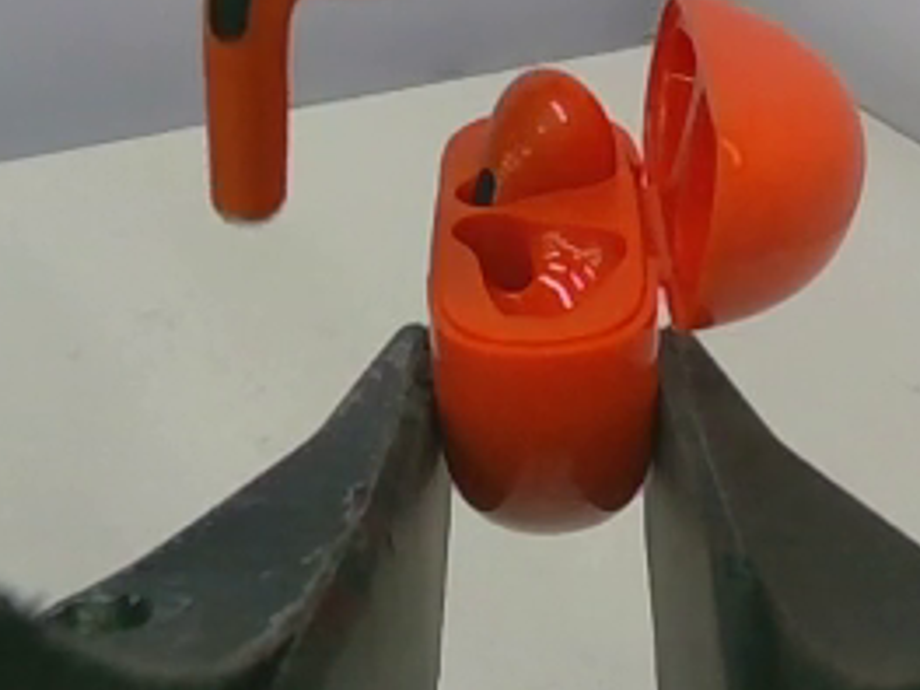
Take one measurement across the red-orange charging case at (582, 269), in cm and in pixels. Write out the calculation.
True span ≈ 4.8 cm
Endpoints: (444, 436), (782, 29)
Apparent span = sqrt((782 - 444)^2 + (436 - 29)^2) = 529 px
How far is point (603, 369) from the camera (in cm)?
11.4
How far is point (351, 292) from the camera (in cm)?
60.9
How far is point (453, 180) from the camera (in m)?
0.136
